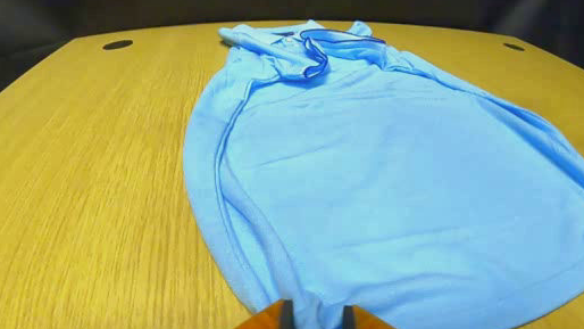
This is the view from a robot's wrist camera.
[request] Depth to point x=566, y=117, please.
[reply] 34.6 centimetres.
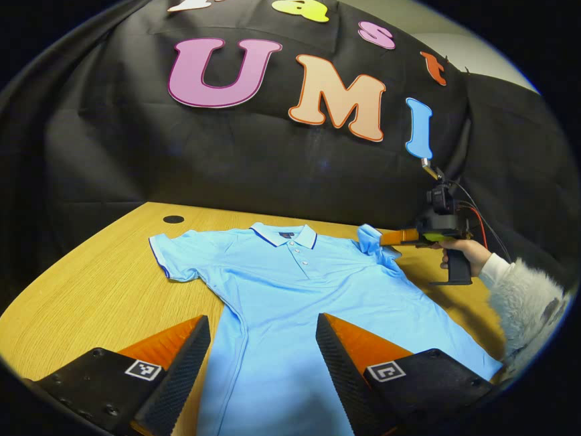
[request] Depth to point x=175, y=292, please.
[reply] 23.2 centimetres.
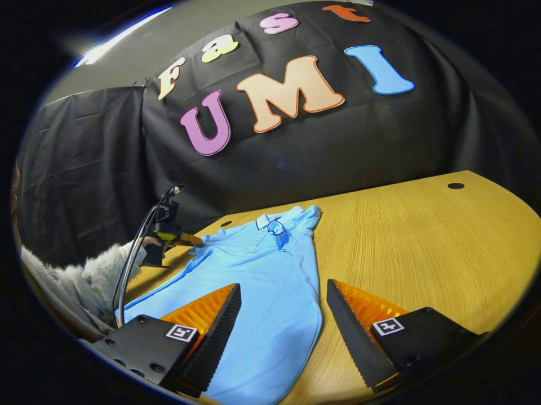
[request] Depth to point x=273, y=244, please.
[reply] 41.6 centimetres.
